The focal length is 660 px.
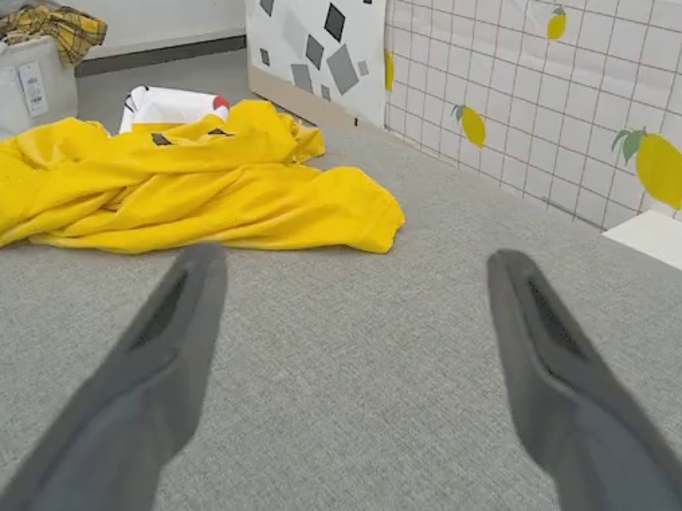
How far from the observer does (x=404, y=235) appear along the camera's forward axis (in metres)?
0.408

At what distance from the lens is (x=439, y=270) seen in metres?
0.375

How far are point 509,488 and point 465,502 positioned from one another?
1.8 cm

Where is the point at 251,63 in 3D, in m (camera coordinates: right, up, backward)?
(-0.228, 0.490, -1.655)

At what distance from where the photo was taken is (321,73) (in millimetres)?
1415

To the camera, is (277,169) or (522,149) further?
(522,149)

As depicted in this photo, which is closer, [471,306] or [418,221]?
[471,306]

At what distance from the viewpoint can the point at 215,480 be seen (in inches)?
10.01

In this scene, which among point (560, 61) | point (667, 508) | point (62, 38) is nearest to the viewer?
point (667, 508)

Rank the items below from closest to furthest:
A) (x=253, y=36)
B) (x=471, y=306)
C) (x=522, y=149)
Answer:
(x=471, y=306) < (x=522, y=149) < (x=253, y=36)

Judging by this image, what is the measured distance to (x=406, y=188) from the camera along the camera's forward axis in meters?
0.475

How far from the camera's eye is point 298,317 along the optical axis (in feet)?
1.099

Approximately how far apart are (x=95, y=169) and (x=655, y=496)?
14.93 inches

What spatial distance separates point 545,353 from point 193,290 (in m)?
0.050

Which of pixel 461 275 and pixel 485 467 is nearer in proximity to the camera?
pixel 485 467

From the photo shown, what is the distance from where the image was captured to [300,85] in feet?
4.936

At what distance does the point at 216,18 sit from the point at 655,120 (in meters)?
1.447

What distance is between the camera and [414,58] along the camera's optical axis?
118.1 centimetres

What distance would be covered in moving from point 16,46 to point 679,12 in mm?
1157

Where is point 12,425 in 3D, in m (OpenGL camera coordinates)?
(-0.139, -0.072, -0.283)

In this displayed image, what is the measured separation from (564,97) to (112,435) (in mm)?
982

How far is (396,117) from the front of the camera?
1273 millimetres

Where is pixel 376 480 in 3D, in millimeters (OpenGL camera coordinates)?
(13, -83, -252)
